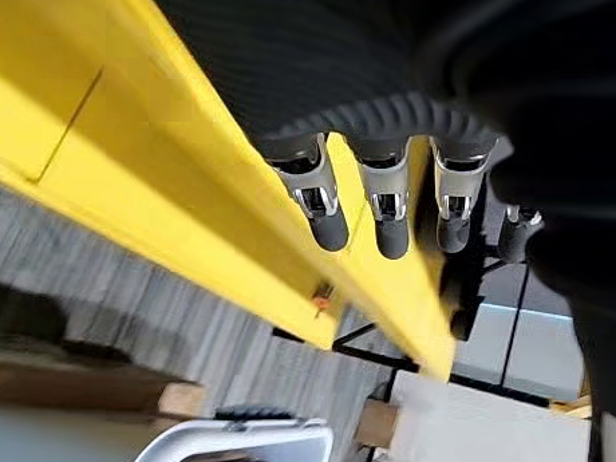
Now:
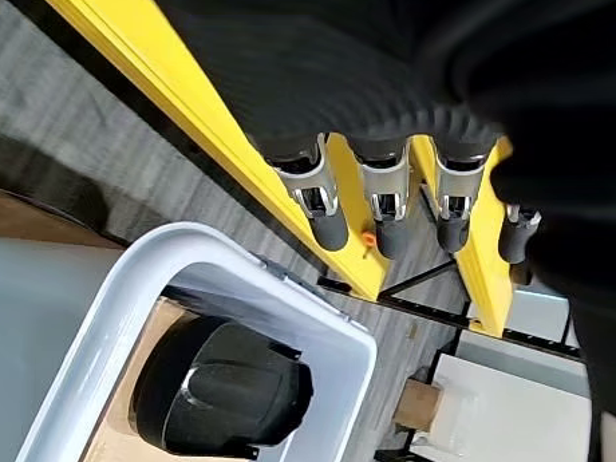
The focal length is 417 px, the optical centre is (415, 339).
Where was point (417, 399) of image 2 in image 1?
[376, 419]
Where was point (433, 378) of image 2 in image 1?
[390, 395]
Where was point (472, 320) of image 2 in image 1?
[418, 366]
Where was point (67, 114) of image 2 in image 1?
[21, 244]
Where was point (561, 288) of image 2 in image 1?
on the gripper
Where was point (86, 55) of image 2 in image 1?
hidden
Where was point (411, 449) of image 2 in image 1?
out of view
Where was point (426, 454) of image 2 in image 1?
out of view
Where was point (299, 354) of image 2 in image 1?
out of view
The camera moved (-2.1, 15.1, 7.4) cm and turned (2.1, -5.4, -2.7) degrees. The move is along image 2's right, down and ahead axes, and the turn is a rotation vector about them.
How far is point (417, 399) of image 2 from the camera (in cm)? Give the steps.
Match in image 1: (376, 419)
Lens distortion: small
Without the rotation = (376, 419) rotated by (-2.1, 5.4, 2.7) degrees = (411, 434)
Disparity in y = 434 - 399 = 35 px
Pixels from centre = 434 - 339 = 95 px
Depth = (focal length * move down - pixels from centre * move ahead) / disparity = (417 * 15.1 - 95 * 7.4) / 35 = (6296.7 - 703) / 35 = 5593.7 / 35 = 159.8 cm
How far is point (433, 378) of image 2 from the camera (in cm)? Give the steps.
Match in image 1: (390, 395)
Lens distortion: small
Without the rotation = (390, 395) rotated by (-2.1, 5.4, 2.7) degrees = (426, 410)
Disparity in y = 410 - 378 = 32 px
Pixels from centre = 410 - 339 = 71 px
Depth = (focal length * move down - pixels from centre * move ahead) / disparity = (417 * 15.1 - 71 * 7.4) / 32 = (6296.7 - 525.4) / 32 = 5771.3 / 32 = 180.4 cm
